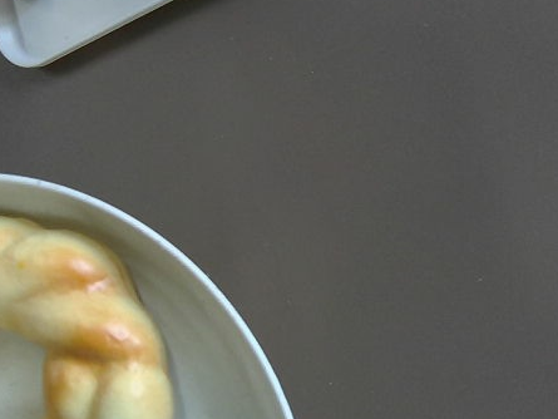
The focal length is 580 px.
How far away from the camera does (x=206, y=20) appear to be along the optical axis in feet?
1.221

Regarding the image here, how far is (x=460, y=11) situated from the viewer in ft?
1.056

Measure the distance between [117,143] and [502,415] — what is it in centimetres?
29.2

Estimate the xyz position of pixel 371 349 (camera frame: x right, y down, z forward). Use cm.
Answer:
(5.4, 8.2, 34.5)

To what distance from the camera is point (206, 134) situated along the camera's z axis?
375 mm

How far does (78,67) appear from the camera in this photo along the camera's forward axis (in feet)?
1.333

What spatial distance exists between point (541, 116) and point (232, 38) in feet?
0.612

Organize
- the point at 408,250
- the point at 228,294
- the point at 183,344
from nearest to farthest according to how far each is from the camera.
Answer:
the point at 183,344 → the point at 408,250 → the point at 228,294

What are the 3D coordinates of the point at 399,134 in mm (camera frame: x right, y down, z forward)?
(69, -43, 335)

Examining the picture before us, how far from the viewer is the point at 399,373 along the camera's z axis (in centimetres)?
34.0

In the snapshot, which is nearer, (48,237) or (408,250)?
(48,237)

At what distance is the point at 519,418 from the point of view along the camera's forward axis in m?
0.320

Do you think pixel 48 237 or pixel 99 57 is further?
pixel 99 57

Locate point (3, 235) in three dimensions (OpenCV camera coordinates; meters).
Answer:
(-0.087, 0.008, 0.179)

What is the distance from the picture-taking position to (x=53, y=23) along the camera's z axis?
1.345 feet

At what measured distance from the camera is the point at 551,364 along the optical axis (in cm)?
31.4

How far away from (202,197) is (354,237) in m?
0.103

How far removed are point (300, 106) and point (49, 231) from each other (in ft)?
0.664

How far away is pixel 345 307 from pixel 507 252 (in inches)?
3.76

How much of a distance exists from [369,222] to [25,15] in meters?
0.293

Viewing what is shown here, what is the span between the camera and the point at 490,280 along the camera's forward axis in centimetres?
32.2

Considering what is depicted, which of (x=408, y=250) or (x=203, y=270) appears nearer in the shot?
(x=408, y=250)

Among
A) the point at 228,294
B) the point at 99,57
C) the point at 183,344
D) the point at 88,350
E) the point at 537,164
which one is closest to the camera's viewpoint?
the point at 88,350
